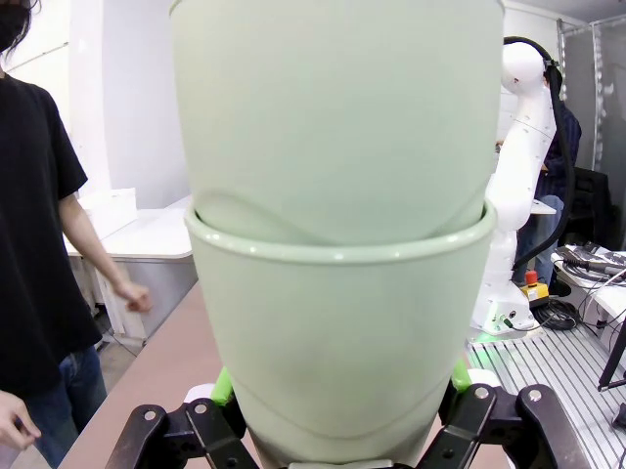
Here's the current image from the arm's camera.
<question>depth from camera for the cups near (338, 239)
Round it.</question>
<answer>6 cm.</answer>
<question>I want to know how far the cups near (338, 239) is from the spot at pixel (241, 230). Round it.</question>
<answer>2 cm.</answer>
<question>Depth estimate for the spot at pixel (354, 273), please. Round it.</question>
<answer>6 cm.</answer>
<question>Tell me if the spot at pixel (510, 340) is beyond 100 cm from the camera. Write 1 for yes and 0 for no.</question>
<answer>0</answer>
